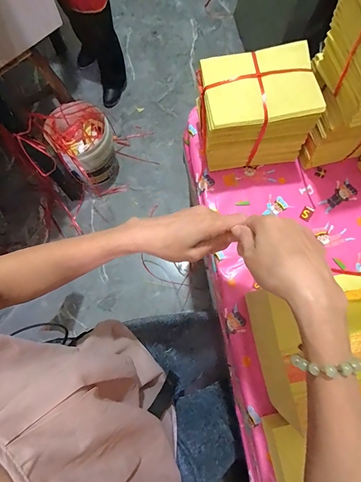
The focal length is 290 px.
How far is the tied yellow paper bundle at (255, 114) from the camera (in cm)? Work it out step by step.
Edges: (263, 48), (263, 165)
Physical size ~ 19.6 cm
Size in pixels = 165 - 48 = 117 px
Distance = focal length * physical size / size in pixels = 290 * 19.6 / 117 = 48.6 cm
